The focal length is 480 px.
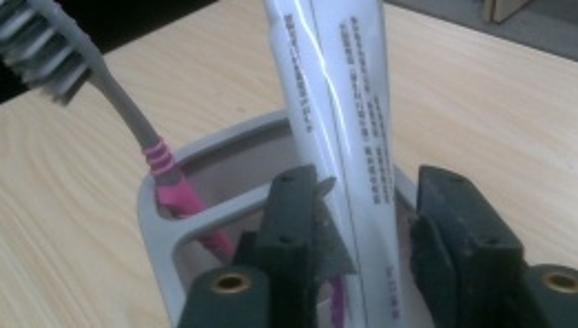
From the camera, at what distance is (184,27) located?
498mm

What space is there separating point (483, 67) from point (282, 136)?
0.271 m

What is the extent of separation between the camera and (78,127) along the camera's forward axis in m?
0.395

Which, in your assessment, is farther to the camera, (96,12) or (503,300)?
(96,12)

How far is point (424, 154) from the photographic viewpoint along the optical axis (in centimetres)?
31.3

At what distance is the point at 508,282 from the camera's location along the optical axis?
7.3cm

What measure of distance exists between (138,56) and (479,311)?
1.465ft

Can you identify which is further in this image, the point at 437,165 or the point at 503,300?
the point at 437,165

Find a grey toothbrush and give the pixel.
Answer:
[36,25]

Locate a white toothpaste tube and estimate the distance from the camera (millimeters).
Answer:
(348, 74), 108 millimeters

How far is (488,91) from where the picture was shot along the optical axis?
35.1cm

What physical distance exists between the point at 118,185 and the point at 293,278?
11.28 inches

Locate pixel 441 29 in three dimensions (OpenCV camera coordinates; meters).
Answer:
(0.138, -0.121, 0.426)

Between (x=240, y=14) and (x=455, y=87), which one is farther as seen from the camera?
(x=240, y=14)

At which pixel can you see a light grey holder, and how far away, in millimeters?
[224,145], 164 millimeters

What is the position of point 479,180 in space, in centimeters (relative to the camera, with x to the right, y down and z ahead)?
(11.8, 1.0, 28.8)

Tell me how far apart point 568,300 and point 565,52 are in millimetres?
1710

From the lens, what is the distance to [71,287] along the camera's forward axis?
27.9cm

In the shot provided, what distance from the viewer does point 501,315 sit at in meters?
0.073

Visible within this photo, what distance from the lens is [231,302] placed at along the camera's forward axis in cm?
6.7
